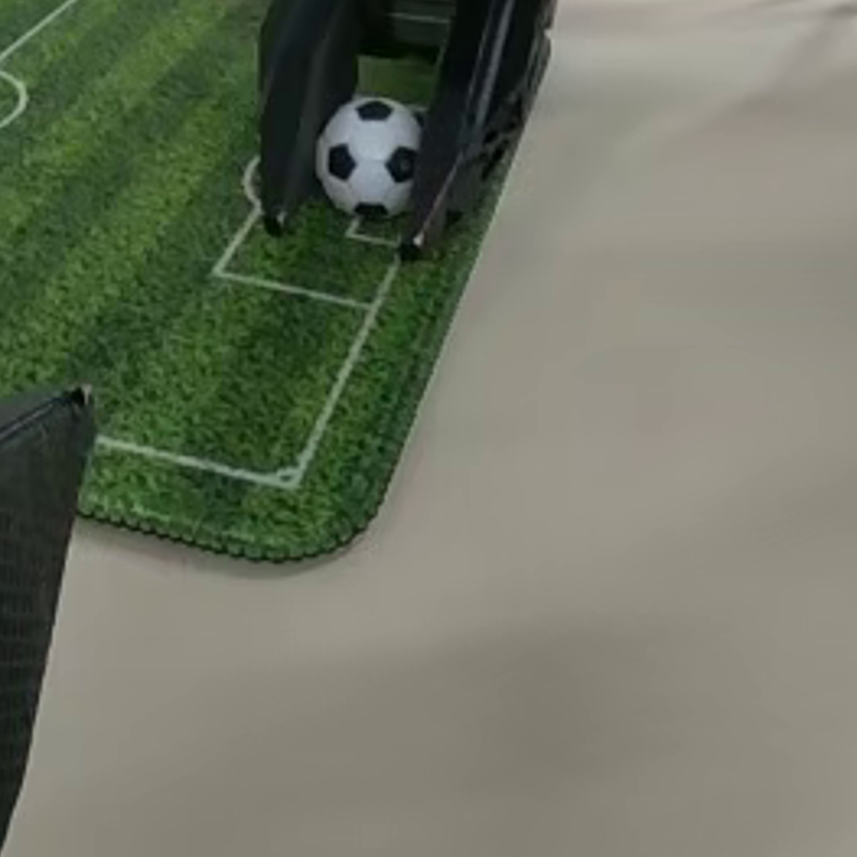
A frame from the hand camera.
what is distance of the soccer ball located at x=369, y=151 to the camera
24.0 centimetres
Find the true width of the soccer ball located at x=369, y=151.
1.8 centimetres
